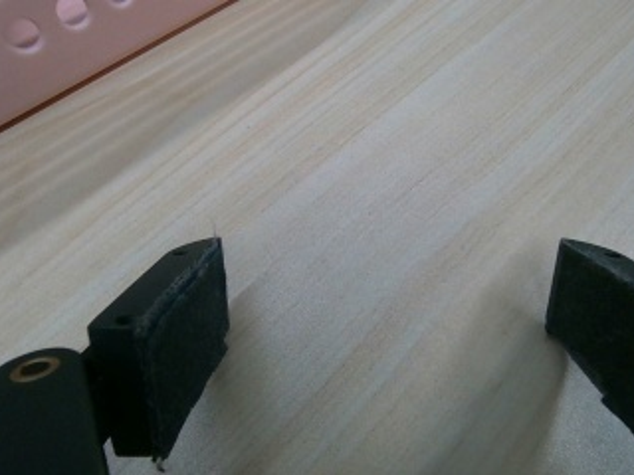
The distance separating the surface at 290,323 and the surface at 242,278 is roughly 2 centimetres.
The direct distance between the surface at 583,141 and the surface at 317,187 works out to 8 centimetres.
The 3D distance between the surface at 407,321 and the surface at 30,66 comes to 13 centimetres.
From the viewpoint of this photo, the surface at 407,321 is 10 centimetres away.
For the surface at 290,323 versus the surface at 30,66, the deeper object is the surface at 30,66.
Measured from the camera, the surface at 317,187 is 12 centimetres away.
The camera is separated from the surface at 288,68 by 15 centimetres.
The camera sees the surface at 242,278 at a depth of 11 centimetres.
